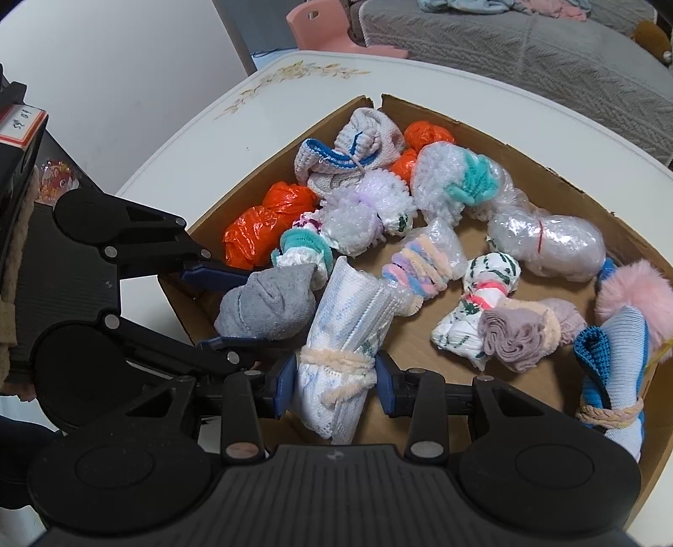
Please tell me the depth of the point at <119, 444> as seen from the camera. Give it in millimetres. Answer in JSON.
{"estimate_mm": 48}
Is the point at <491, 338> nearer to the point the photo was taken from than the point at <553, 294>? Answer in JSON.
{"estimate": true}
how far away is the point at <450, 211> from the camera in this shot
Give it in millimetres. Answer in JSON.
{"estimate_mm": 154}
